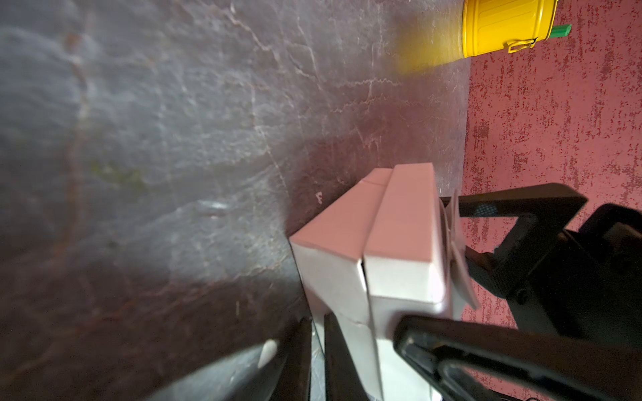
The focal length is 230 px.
Operator: What about the lid located at x=403, y=239, within 30 millimeters of the jaw tips?
Robot: No
